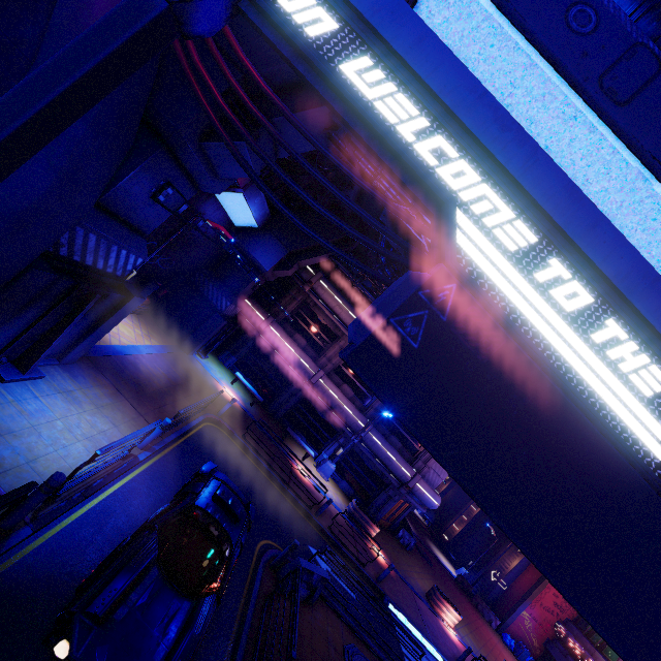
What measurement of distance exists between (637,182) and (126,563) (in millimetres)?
8683

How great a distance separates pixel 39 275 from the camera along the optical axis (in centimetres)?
616

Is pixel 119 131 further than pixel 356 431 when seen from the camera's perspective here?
No

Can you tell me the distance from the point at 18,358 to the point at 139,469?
13.0 ft

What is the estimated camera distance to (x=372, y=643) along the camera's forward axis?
37.3 feet

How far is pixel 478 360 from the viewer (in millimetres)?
1809

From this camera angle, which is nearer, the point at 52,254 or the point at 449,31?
the point at 449,31

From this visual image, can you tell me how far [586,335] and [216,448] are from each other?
45.3ft

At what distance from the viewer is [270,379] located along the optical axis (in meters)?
23.8

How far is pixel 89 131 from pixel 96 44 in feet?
14.0

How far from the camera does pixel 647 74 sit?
3467 millimetres

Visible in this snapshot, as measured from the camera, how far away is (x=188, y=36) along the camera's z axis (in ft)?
6.77

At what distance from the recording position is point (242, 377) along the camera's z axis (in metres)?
21.3

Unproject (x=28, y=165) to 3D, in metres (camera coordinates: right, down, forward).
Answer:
(-4.33, -2.36, 4.73)

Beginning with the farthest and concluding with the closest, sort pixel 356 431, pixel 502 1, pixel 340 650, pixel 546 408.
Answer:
pixel 356 431
pixel 340 650
pixel 502 1
pixel 546 408

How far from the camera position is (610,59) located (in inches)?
136

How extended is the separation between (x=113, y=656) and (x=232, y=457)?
969cm

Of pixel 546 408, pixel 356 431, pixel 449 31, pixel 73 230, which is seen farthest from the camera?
pixel 356 431

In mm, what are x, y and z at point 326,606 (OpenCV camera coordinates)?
(-118, 9052, 10828)

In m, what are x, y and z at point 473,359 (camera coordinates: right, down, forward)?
(0.78, 0.16, 1.81)

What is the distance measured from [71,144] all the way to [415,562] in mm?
30115

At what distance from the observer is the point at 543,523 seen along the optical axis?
179 cm

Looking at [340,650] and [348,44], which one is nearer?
[348,44]
